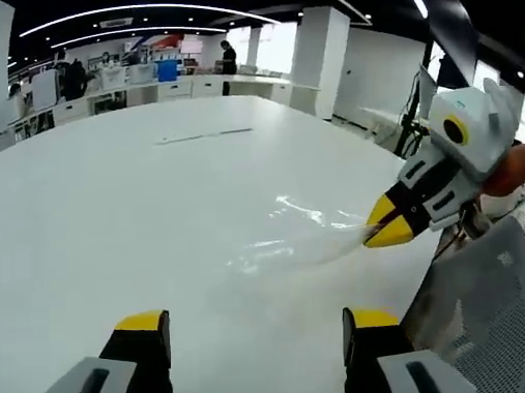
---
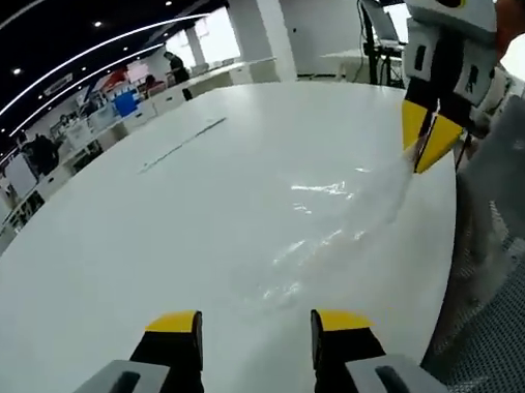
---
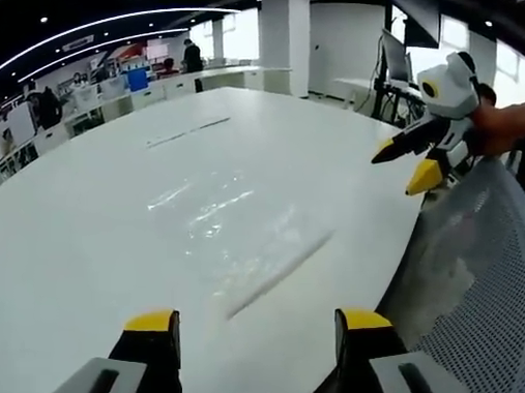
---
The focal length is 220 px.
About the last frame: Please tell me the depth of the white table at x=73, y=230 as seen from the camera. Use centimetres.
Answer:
26
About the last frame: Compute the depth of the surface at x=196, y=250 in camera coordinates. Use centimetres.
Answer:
25
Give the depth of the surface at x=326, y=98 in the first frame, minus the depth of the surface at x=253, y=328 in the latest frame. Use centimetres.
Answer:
354
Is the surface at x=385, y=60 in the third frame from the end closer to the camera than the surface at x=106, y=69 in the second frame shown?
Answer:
yes
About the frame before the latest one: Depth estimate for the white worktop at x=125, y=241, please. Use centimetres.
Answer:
28
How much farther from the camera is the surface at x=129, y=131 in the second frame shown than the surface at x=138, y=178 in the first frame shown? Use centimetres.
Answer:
152
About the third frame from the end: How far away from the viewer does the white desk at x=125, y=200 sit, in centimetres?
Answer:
30
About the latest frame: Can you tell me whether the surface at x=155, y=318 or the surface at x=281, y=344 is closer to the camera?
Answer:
surface at x=155, y=318
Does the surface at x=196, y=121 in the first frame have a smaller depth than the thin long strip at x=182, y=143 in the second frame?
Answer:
no
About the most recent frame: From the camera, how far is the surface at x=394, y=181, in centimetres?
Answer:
38
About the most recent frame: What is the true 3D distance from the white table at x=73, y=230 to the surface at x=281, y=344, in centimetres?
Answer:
36
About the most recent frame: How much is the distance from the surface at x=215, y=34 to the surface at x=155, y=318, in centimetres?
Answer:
643
